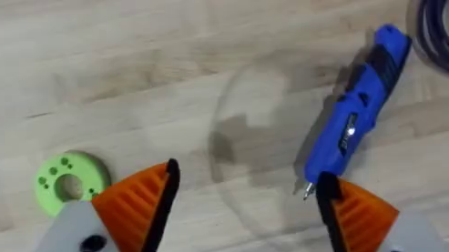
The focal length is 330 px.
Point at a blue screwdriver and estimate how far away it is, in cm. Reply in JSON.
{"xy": [360, 103], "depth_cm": 37.9}
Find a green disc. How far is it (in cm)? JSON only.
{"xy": [72, 163], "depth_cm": 41.1}
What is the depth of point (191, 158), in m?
0.428
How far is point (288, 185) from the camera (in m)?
0.431
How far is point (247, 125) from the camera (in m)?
0.423
